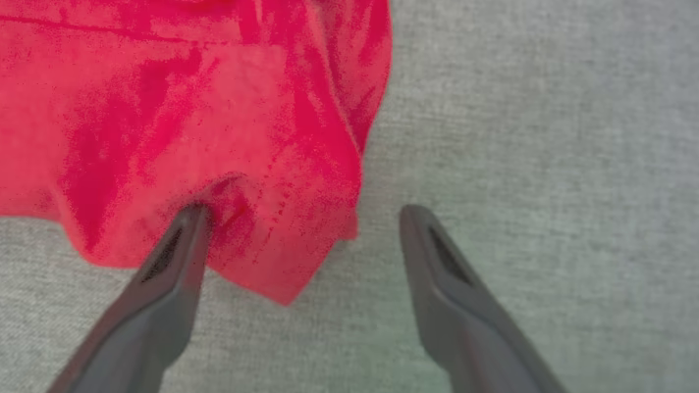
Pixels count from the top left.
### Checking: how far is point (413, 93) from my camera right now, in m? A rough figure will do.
0.13 m

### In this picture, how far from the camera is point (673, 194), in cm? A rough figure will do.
14 cm

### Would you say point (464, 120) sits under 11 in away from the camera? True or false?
true

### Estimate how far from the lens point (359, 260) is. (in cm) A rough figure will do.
13 cm

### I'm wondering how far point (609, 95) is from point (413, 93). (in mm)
53 mm

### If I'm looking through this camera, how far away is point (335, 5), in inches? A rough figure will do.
5 in

